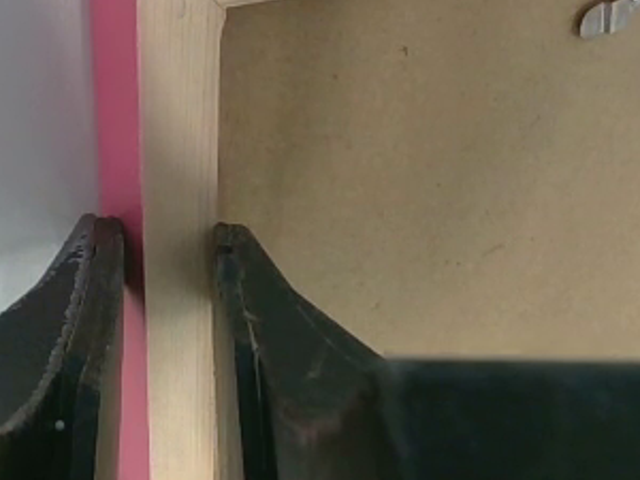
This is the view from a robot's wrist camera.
### In terms of distance to the camera, which is greater: the point at <306, 139> or the point at <39, 39>?
the point at <306, 139>

### What's the z-distance of the point at <41, 269> from the camera? No need to be exact. Spell it out.
fourteen centimetres

### The point at <150, 65> or the point at <90, 393>, which one's closer?
the point at <90, 393>

### Say the depth of the point at <120, 176>. No need to be exact. Spell it out.
fourteen centimetres

